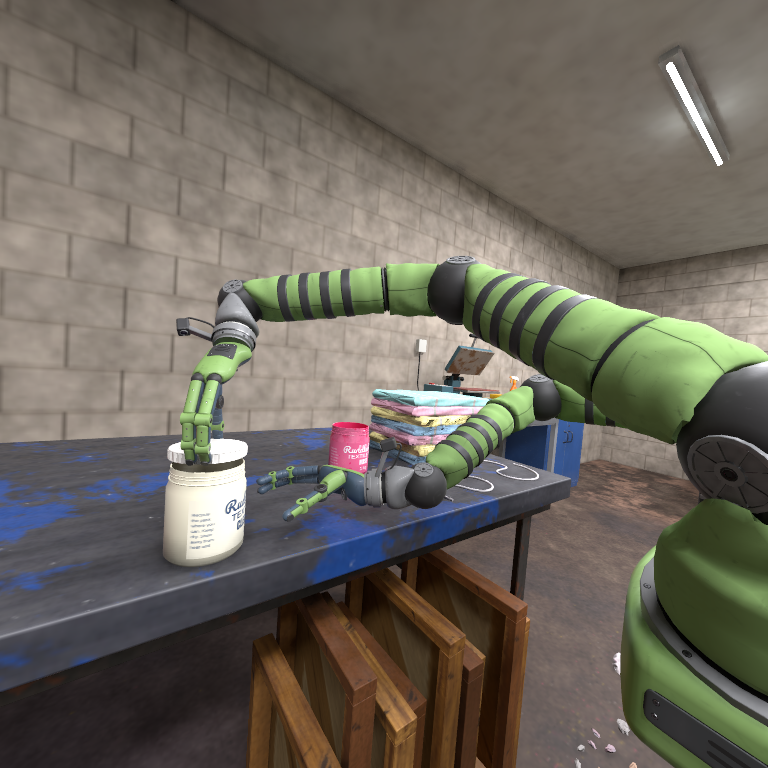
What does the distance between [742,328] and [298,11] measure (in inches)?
203.56

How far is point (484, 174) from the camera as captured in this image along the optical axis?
9.235ft

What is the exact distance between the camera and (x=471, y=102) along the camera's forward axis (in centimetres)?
208.2

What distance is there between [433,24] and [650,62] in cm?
115.7

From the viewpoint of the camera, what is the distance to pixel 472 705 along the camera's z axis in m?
0.746

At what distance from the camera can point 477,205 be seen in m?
2.985

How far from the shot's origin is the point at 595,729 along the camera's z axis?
1071 mm

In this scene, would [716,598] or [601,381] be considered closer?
[716,598]

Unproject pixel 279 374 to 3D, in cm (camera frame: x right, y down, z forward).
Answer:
(-64.8, -5.9, 206.8)

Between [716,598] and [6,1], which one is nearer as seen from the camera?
[716,598]

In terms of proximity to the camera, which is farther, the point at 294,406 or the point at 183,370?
the point at 294,406

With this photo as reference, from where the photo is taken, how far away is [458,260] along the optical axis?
1.665 feet

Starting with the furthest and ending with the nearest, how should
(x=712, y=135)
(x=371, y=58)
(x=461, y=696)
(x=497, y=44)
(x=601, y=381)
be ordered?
1. (x=712, y=135)
2. (x=371, y=58)
3. (x=497, y=44)
4. (x=461, y=696)
5. (x=601, y=381)

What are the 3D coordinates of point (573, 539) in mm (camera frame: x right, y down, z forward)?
(1340, 1100, 2359)

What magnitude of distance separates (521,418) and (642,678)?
468 mm

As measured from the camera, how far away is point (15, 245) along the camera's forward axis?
1.383 metres

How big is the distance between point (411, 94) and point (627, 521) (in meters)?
3.514

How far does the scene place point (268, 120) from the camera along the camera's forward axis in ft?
6.275

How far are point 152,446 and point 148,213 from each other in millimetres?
1284

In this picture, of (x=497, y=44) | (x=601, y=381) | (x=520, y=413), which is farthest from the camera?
(x=497, y=44)

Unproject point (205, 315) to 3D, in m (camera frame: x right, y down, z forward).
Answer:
(-0.967, -0.371, 1.807)

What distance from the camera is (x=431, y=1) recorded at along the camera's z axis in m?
1.531

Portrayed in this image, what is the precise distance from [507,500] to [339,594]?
3.957 feet
